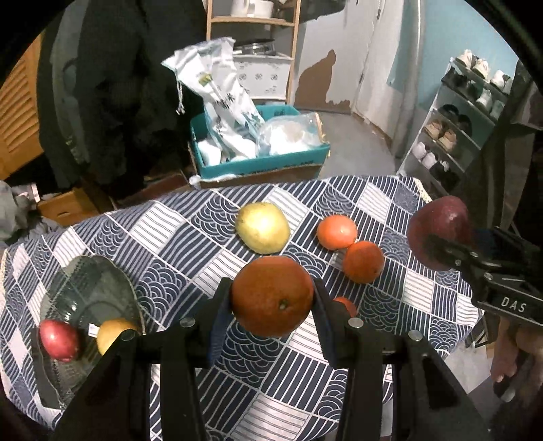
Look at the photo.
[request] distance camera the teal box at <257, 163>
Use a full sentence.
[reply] In this image, the depth of the teal box at <257, 163> is roughly 47.0 cm.
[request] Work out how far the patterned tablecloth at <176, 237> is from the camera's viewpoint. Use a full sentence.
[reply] The distance from the camera to the patterned tablecloth at <176, 237> comes out to 28.7 cm.
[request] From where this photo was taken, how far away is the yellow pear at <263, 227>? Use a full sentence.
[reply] The yellow pear at <263, 227> lies at roughly 27.1 cm from the camera.
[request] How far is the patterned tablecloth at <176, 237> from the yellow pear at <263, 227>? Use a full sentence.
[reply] The vector from the patterned tablecloth at <176, 237> to the yellow pear at <263, 227> has a length of 13.1 cm.
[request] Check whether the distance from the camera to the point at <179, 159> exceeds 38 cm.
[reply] Yes
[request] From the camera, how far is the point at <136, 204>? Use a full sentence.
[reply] The depth at the point at <136, 204> is 66.4 cm.
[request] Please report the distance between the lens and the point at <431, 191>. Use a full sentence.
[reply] From the viewpoint of this photo, the point at <431, 191> is 95.5 cm away.
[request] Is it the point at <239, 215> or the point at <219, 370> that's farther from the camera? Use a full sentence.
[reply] In this photo, of the point at <239, 215> and the point at <219, 370>, the more distant one is the point at <239, 215>.
